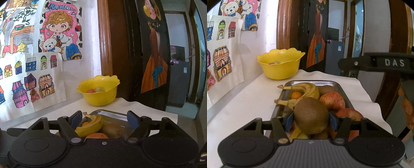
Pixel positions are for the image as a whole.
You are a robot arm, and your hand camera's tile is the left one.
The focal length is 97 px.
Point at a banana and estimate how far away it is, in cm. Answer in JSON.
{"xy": [90, 126], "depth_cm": 24.1}
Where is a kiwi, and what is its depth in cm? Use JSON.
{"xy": [112, 129], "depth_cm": 24.8}
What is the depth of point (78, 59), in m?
0.516
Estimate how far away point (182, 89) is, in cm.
129.4
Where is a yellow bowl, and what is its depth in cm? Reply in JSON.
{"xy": [99, 94], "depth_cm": 40.3}
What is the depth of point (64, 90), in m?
0.475
